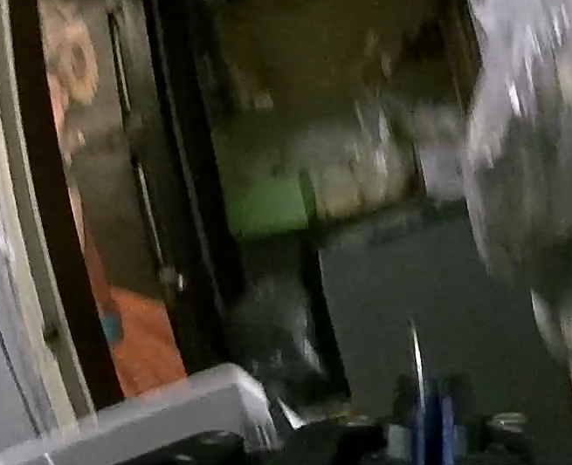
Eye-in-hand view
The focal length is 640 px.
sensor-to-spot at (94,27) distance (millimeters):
1638
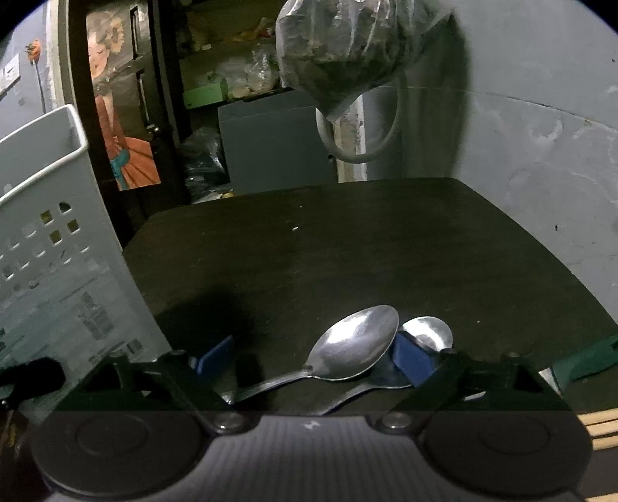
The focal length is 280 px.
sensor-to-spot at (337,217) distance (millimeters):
308
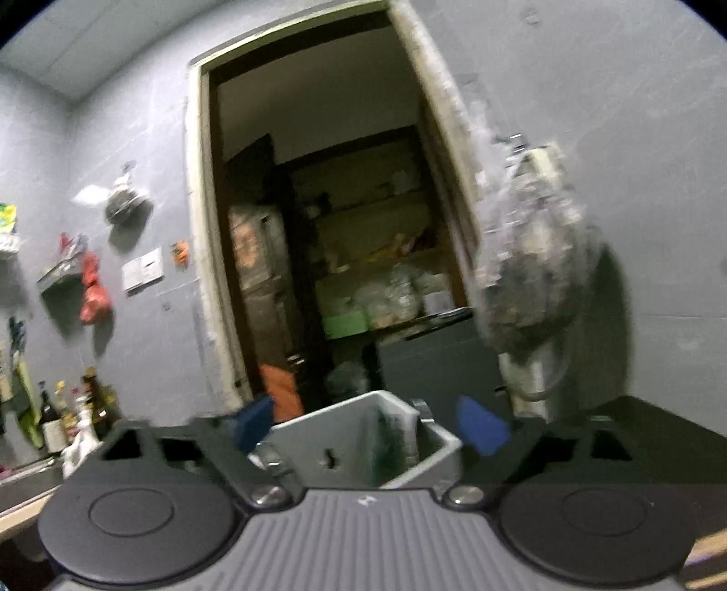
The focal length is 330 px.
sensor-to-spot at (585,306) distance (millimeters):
430
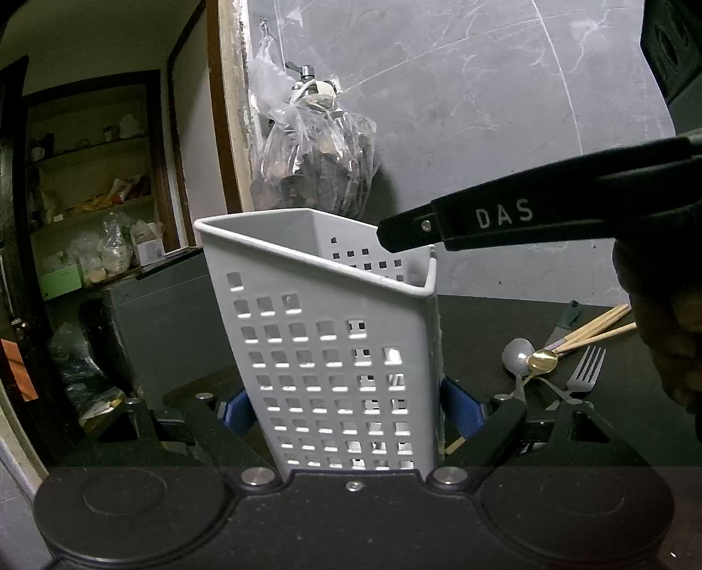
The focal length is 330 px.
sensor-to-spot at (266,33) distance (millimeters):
614
